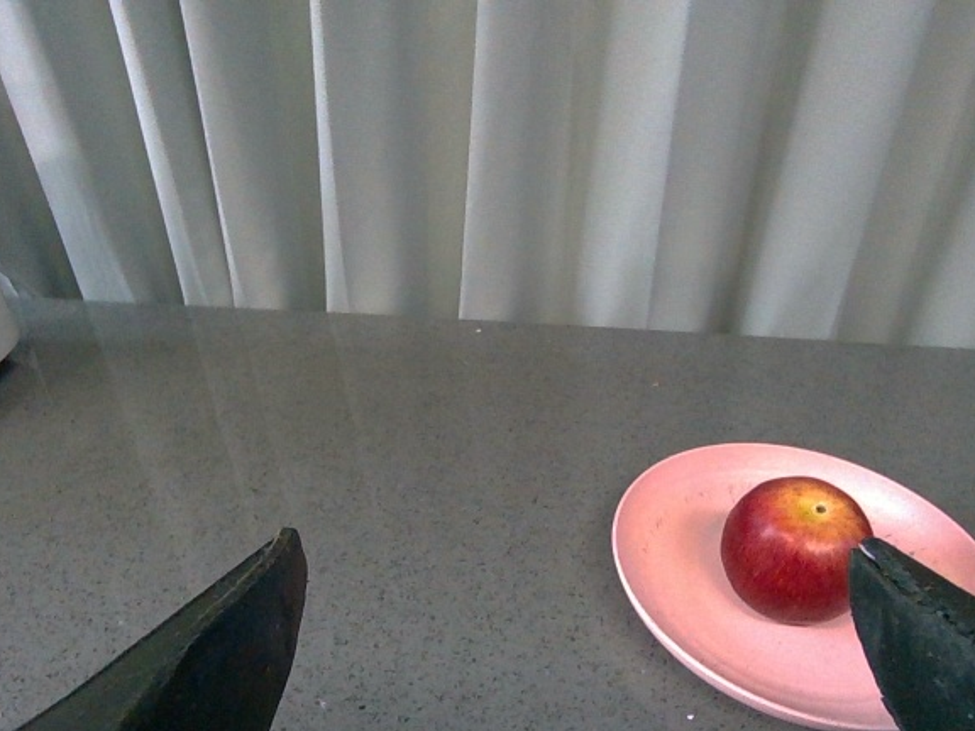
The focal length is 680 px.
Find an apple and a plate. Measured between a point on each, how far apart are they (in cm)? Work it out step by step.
Apple: at (793, 528), depth ≈ 35.4 cm
Plate: at (774, 672), depth ≈ 35.7 cm
Gap in the image plane ≈ 7.8 cm
Depth gap = 35.7 − 35.4 = 0.3 cm
Distance = √(gap in the image plane² + depth gap²) = √(7.8² + 0.3²) = 7.8 cm
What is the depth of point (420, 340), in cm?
71.4
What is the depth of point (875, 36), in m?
0.561
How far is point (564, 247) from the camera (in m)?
0.724
